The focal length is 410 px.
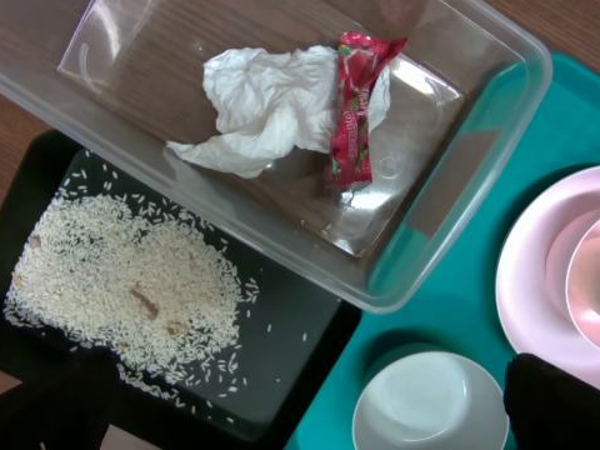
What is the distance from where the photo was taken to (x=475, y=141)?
26.7 centimetres

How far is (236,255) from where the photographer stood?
33.8 centimetres

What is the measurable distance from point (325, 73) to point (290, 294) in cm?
17.7

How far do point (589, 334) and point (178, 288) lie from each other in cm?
32.1

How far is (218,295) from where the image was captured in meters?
0.342

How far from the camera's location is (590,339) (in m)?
0.287

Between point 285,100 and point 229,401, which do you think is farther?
point 229,401

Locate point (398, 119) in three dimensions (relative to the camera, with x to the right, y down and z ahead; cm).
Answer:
(7.9, -8.4, 32.2)

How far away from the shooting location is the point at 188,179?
0.924 feet

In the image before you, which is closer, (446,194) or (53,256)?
(446,194)

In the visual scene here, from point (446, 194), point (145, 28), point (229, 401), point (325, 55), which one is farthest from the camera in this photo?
point (229, 401)

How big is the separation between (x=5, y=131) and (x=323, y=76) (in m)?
0.257

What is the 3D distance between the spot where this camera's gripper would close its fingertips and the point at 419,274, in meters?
0.159

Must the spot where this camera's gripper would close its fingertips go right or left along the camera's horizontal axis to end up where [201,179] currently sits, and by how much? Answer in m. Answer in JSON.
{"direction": "left", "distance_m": 0.076}

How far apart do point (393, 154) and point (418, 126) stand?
1.16 inches

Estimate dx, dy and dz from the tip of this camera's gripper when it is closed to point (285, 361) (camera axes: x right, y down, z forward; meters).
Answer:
(-0.015, 0.084, 0.254)

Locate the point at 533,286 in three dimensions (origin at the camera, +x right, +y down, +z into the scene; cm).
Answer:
(19.2, 5.1, 32.5)

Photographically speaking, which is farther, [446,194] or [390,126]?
[390,126]

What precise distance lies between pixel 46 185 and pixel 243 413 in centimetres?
24.8

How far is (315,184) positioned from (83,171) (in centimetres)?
18.7

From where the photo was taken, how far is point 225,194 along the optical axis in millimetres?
309

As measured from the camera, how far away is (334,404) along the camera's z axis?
35.3 centimetres

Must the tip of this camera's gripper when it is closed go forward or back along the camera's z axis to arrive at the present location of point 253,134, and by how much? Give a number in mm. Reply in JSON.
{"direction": "forward", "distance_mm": 180}

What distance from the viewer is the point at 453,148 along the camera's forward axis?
0.310 meters

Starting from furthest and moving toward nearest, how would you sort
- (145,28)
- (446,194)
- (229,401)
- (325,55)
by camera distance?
(229,401) → (145,28) → (325,55) → (446,194)

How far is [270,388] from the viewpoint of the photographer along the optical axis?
35.2 centimetres

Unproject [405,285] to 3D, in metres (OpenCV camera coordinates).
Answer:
(0.064, 0.037, 0.245)
